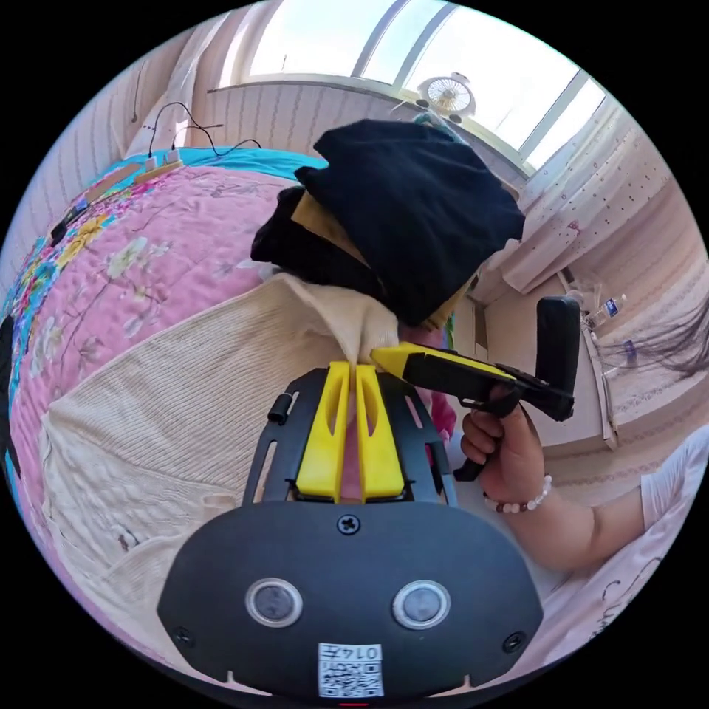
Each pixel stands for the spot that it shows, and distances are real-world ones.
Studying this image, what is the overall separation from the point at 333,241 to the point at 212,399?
21.3 centimetres

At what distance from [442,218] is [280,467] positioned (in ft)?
0.81

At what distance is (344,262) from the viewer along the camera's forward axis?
0.22 m

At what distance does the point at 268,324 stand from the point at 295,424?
0.648ft

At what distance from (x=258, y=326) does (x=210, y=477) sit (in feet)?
0.59

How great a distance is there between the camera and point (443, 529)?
0.04 m

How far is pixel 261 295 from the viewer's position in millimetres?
250

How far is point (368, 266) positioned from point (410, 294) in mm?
55

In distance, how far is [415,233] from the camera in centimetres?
17.4

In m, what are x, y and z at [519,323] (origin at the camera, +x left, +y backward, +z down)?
(-1.033, -1.059, -0.246)

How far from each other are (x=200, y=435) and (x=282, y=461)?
6.70 inches

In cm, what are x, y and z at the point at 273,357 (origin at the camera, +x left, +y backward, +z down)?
(9.8, -23.5, -0.6)

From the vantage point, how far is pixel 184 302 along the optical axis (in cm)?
22.3

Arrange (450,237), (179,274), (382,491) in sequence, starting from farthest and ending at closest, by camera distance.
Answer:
(179,274)
(450,237)
(382,491)

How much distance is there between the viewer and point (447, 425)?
29.7 centimetres

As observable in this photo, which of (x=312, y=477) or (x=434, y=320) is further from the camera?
(x=434, y=320)

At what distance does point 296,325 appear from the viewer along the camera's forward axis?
0.25 m

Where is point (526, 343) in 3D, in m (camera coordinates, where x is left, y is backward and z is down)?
(-1.002, -0.971, -0.112)

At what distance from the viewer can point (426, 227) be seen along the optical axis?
0.562 ft

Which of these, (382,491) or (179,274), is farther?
(179,274)

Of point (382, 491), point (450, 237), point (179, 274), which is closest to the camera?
point (382, 491)

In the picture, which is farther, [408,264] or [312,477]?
[408,264]

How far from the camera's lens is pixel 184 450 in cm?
15.6
